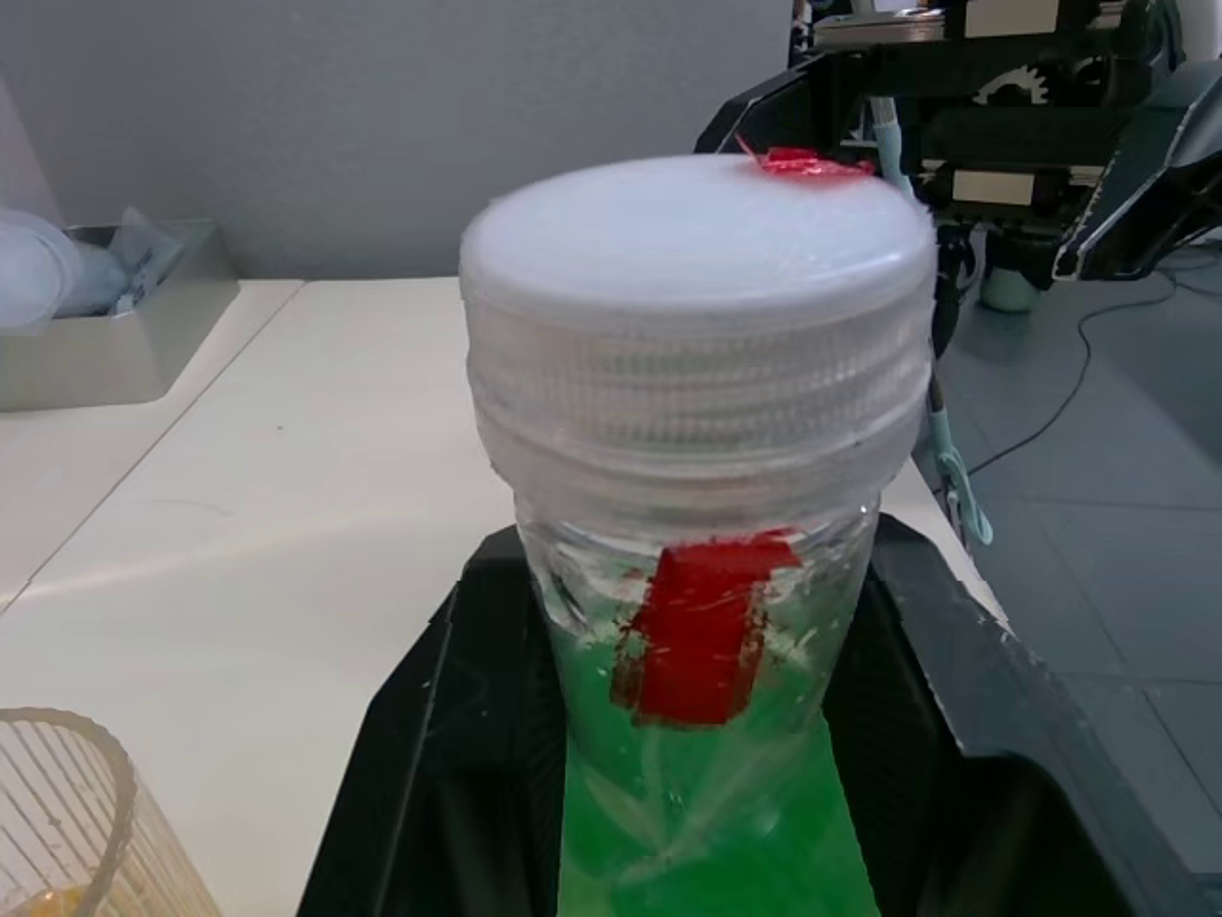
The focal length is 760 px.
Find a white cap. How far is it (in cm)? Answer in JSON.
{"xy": [701, 383], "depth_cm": 5.0}
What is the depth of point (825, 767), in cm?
8.0
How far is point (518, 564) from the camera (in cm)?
7.3
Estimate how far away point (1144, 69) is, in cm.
15.1
